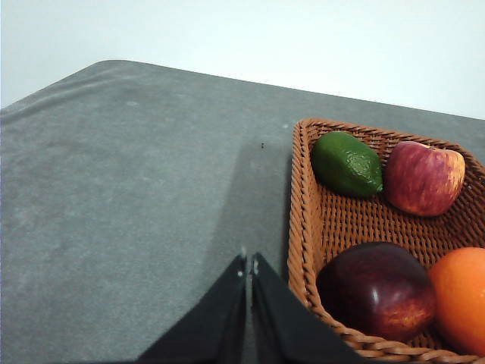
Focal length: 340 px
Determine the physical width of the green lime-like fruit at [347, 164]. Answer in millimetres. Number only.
58
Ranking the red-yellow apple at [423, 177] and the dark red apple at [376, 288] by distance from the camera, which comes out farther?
red-yellow apple
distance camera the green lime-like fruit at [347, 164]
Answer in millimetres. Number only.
342
